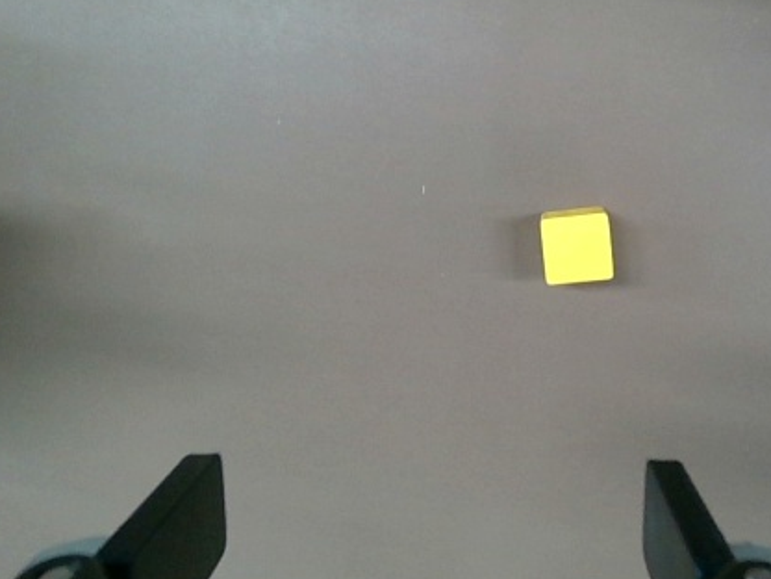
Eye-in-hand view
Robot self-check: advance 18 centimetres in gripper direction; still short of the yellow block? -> Yes
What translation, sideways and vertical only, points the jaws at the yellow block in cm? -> 7.9 centimetres to the right, 0.3 centimetres up
